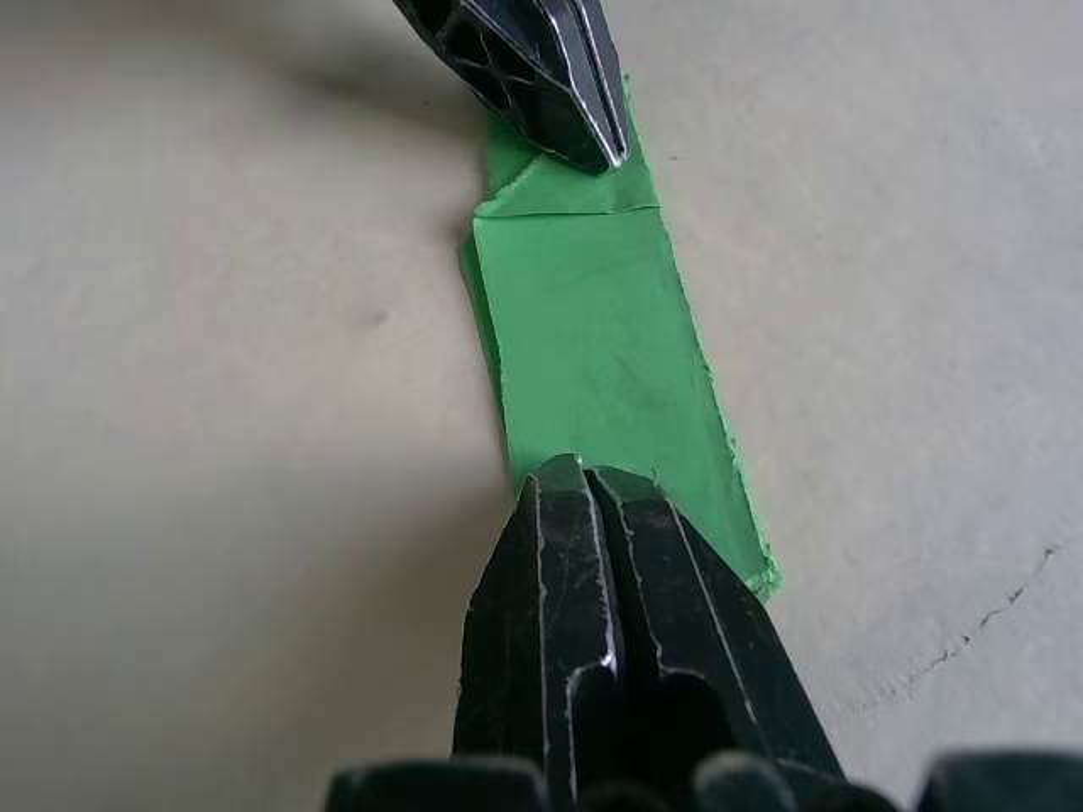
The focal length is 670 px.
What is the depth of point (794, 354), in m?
0.118
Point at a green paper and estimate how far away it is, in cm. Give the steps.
Position in the image: (599, 371)
Edges: (500, 400), (697, 337)
Size in the image = √((697 - 500)² + (400 - 337)²) = 207 px
Actual size ≈ 3.7 cm
Depth = focal length · actual size / size in the image = 670 · 3.7 / 207 = 12.0 cm
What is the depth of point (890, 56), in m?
0.155
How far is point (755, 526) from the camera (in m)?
0.105
